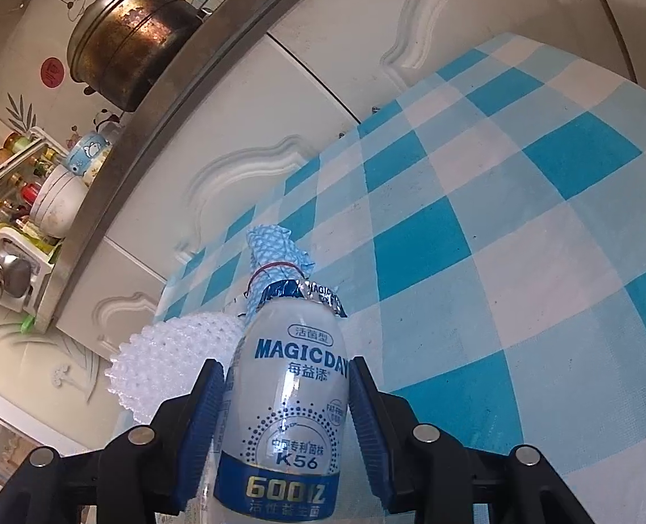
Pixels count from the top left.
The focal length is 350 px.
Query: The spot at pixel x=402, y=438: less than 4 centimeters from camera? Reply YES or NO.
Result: NO
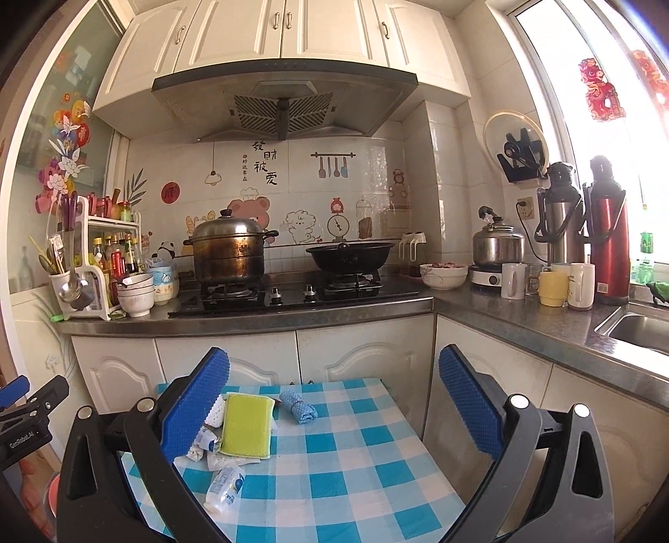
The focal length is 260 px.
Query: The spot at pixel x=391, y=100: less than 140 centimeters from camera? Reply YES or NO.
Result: YES
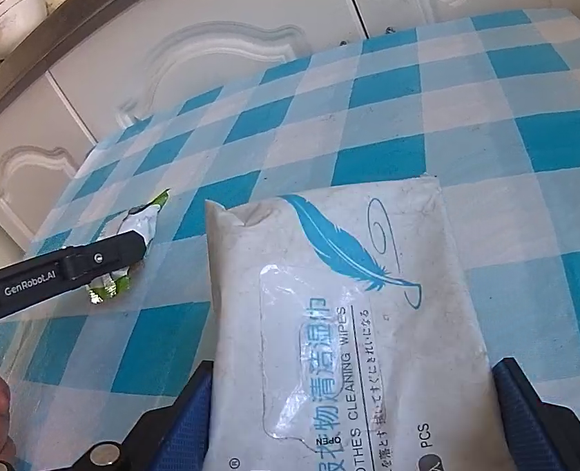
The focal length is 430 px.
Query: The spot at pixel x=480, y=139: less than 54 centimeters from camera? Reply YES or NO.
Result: YES
